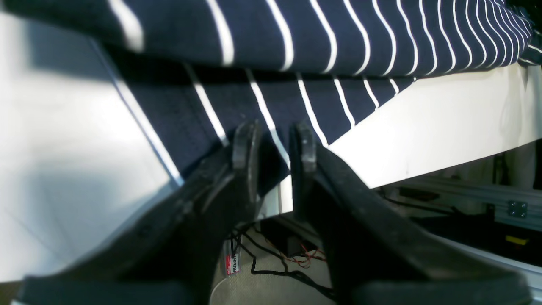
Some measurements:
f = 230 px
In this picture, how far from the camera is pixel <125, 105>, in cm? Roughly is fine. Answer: roughly 9 centimetres
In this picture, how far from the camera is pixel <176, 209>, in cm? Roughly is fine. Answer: roughly 7 centimetres
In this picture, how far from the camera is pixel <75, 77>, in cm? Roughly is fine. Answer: roughly 8 centimetres
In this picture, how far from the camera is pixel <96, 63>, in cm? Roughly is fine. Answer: roughly 8 centimetres
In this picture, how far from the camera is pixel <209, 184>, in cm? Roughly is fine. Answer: roughly 8 centimetres
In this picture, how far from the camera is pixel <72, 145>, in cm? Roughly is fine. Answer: roughly 8 centimetres
